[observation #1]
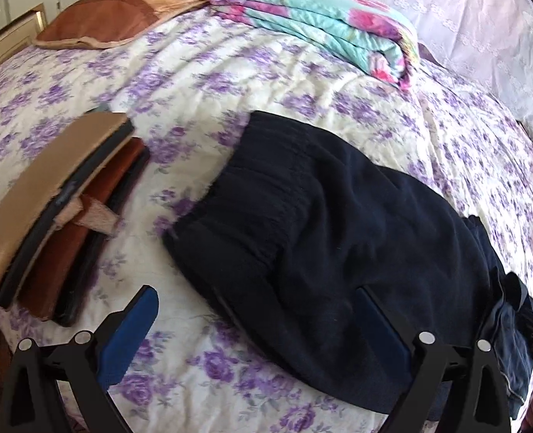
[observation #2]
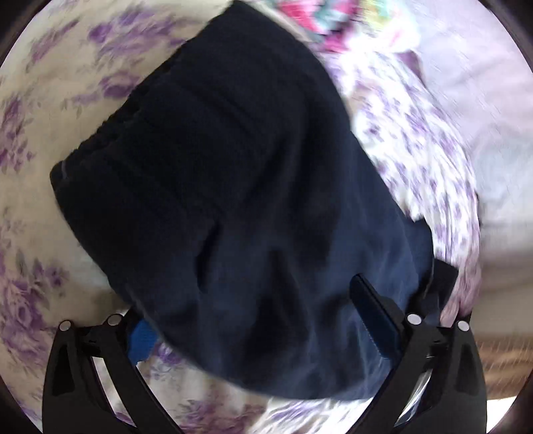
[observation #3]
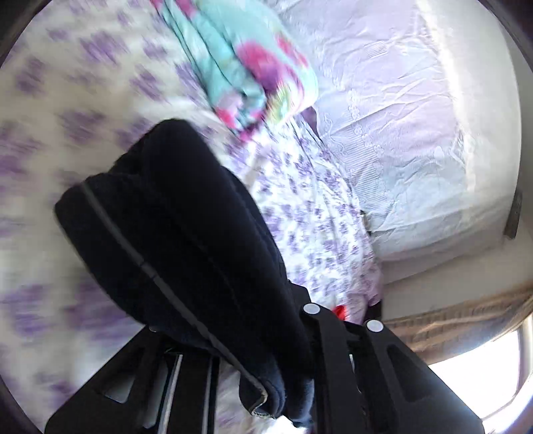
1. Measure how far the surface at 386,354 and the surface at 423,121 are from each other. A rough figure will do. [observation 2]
44 centimeters
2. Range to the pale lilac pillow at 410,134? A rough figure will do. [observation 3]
47 centimeters
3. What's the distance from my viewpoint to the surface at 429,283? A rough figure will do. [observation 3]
72 centimeters
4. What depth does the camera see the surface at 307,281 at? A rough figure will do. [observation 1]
12 centimeters
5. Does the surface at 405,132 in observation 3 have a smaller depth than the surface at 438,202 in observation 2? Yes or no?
No
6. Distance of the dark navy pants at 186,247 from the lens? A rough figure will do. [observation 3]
6 centimeters
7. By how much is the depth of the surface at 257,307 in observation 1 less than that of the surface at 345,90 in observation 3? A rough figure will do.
36 centimeters
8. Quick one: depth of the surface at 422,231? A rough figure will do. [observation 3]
61 centimeters
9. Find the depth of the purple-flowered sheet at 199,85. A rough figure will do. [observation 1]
22 centimeters
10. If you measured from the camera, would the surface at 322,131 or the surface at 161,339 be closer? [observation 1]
The surface at 161,339
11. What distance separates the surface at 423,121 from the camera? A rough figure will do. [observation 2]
29 centimeters
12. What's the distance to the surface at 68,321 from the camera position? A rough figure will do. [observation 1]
9 centimeters
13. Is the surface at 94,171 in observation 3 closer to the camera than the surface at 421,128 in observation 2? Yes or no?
Yes
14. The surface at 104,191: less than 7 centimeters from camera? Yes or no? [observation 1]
No
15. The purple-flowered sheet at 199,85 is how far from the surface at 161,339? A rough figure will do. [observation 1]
23 centimeters
